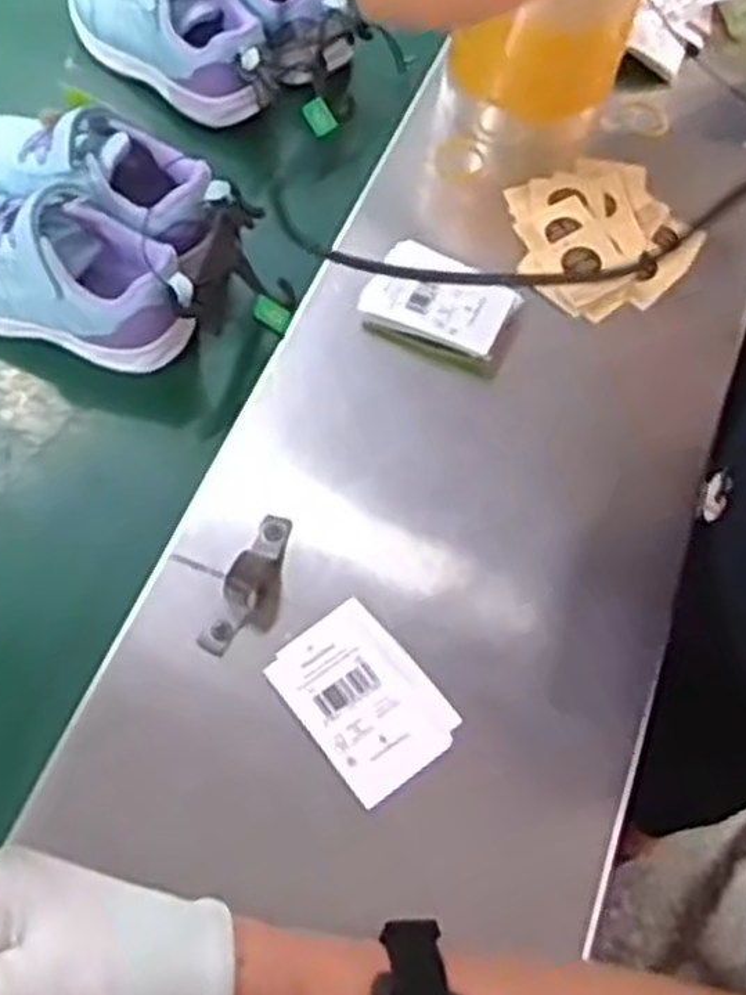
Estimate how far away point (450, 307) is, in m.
0.585
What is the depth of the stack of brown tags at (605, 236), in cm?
62.8
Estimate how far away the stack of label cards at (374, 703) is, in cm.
48.1
